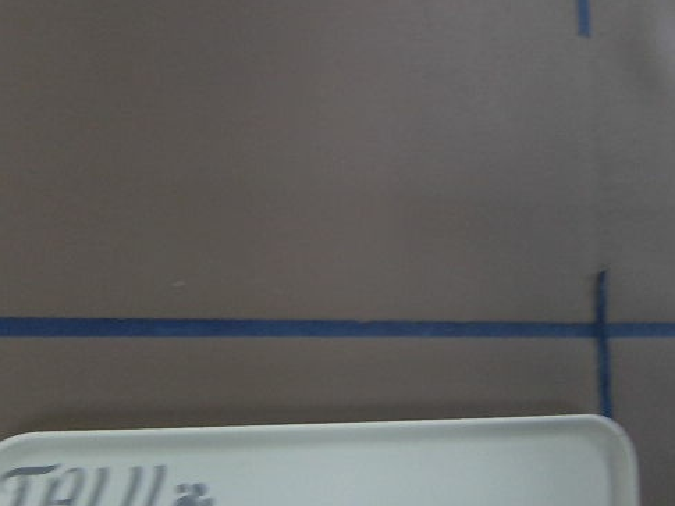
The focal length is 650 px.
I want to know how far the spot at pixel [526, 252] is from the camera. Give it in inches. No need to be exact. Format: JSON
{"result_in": 17}
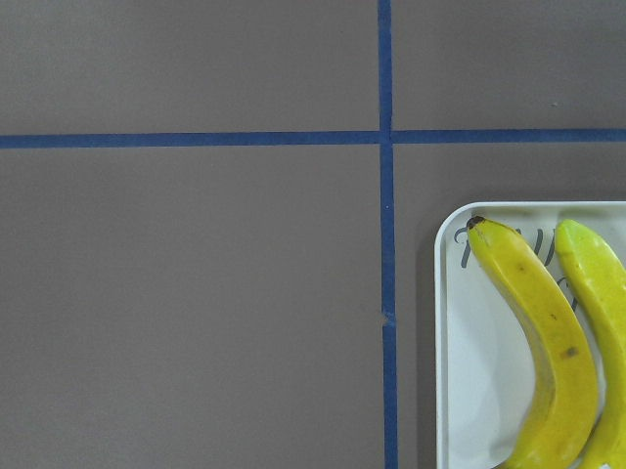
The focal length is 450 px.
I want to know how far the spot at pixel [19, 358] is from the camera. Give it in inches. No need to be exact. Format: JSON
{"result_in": 13}
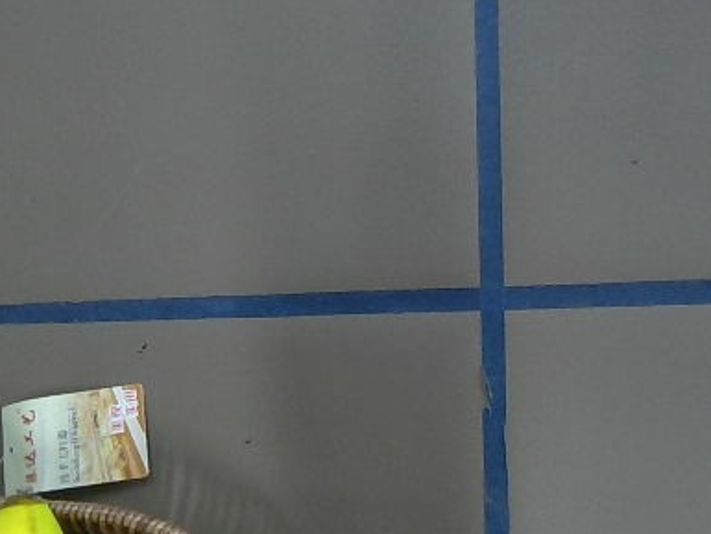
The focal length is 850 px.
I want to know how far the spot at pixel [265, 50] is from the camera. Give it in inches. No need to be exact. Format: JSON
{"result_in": 15}
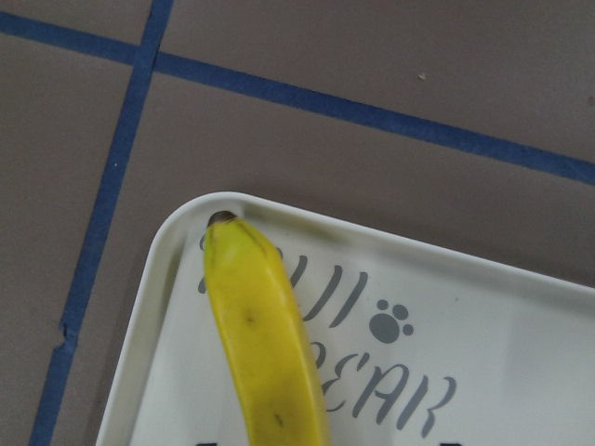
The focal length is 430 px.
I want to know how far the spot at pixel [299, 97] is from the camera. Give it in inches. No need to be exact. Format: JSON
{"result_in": 8}
